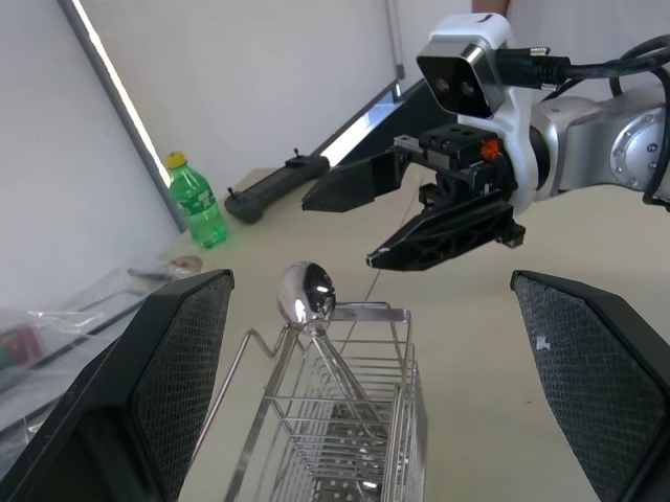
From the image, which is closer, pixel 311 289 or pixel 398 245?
pixel 398 245

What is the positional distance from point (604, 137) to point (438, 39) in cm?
12.0

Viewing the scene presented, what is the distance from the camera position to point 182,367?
0.237ft

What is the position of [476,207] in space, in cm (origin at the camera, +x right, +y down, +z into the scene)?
(7.6, -2.4, 21.8)

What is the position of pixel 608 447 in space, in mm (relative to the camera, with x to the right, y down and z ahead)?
(47, 33, 69)

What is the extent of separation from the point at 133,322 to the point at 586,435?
84mm

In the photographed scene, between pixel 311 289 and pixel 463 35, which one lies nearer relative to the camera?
pixel 463 35

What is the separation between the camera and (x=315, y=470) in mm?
313

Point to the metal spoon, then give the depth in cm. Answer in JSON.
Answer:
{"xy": [305, 294], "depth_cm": 28.9}

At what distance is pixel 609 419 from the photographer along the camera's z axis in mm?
69

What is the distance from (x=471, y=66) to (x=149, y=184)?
2.896 ft

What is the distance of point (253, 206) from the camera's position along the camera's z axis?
0.71m

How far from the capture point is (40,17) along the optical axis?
0.70m

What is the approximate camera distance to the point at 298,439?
0.32 metres

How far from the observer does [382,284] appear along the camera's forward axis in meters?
0.50

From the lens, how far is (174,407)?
2.72 inches

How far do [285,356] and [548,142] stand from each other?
206mm

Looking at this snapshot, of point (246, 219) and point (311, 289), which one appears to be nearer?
point (311, 289)
